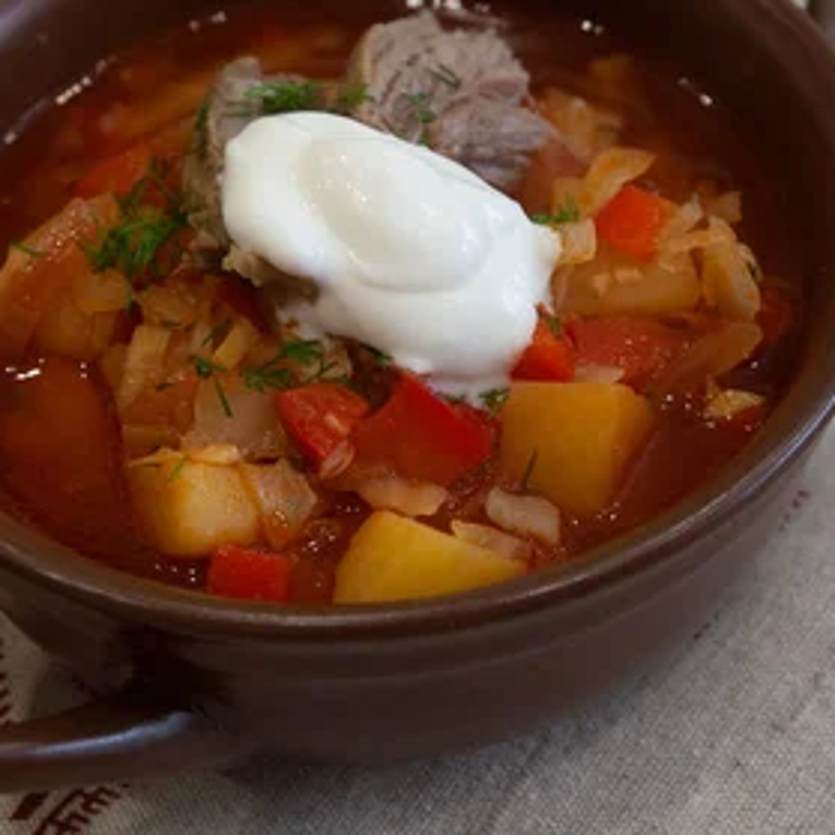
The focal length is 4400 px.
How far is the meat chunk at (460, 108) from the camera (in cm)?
58.4
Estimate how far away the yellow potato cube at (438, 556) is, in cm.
54.3
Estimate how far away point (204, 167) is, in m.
0.58
